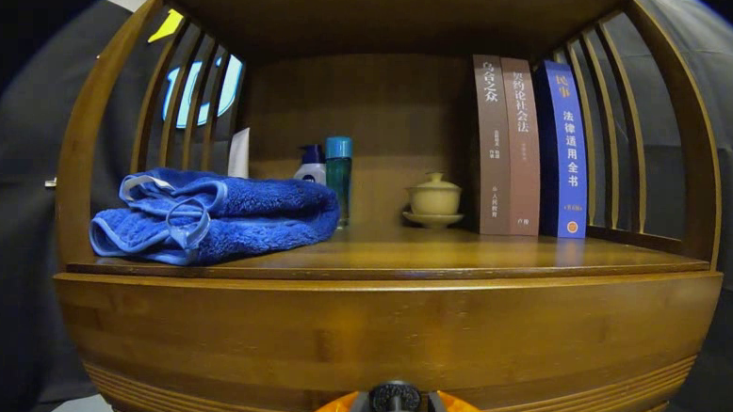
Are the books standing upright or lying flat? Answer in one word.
Upright
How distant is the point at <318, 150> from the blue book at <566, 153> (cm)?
33 centimetres
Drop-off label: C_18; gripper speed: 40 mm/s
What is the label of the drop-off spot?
The drop-off label is C_18.
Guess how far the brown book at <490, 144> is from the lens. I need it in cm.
32 centimetres
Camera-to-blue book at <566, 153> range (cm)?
30 centimetres
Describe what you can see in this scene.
A wooden shelf with slatted sides holds a folded blue cloth on the left, with a few bottles or tubes behind it. A small pale lidded cup on a saucer sits right of the middle, next to three upright books, two brownish and one blue. Part of the gripper shows at the bottom edge, with orange on either side.
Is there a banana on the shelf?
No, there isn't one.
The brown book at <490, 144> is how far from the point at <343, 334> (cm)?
29 centimetres
